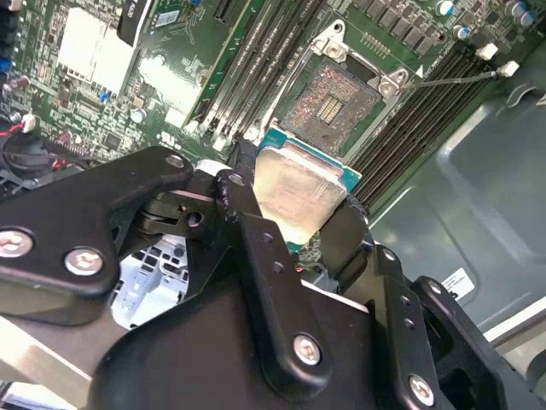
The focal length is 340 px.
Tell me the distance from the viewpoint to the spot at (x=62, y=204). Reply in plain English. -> I'd estimate 6.9 centimeters.
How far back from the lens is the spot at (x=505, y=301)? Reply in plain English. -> The camera is 16.5 centimeters from the spot at (x=505, y=301).
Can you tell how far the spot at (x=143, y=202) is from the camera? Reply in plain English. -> Looks like 9.1 centimeters.
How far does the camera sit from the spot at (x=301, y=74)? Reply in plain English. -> It's about 23.7 centimeters away.
